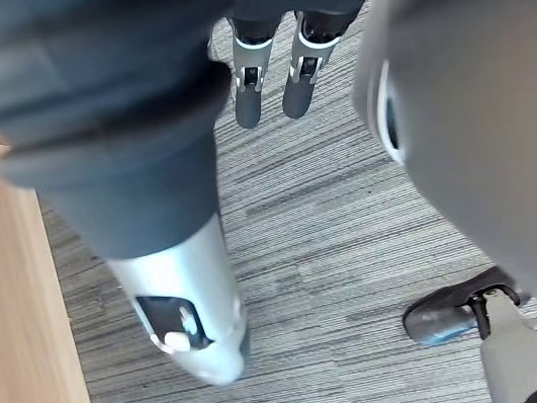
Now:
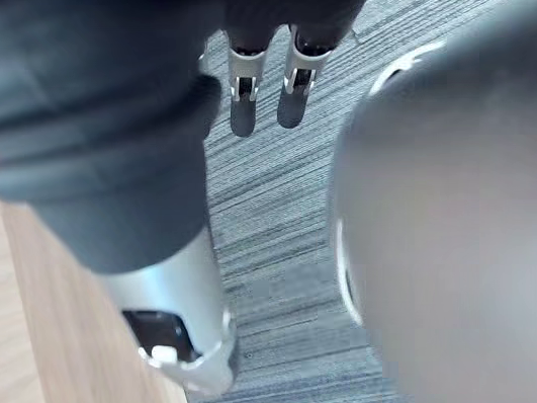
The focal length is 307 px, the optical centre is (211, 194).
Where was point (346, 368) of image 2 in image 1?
[220, 397]
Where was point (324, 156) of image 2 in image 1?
hidden
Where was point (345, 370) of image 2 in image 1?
[220, 398]
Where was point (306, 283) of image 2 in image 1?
hidden
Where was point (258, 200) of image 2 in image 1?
hidden
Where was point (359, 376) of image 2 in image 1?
out of view
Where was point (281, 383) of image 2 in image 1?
out of view
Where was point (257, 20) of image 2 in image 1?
on the gripper
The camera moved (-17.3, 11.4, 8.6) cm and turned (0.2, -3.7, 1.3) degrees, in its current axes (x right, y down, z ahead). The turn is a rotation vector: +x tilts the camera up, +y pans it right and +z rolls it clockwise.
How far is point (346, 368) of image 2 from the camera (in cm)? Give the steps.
In image 1: (220, 397)
Lens distortion: small
With the camera's turn undone = (220, 397) rotated by (-0.2, 3.7, -1.3) degrees = (245, 399)
Parallax in x = 245 - 346 = -101 px
Pixels from centre = 245 - 211 = 34 px
Depth = (focal length * move right - pixels from centre * move ahead) / parallax = (307 * (-17.3) - 34 * 8.6) / (-101) = (-5311.1 - 292.4) / (-101) = -5603.5 / (-101) = 55.5 cm
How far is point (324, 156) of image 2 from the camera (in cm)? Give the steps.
In image 1: hidden, so can't triangulate
Estimated depth ~ 57.9 cm
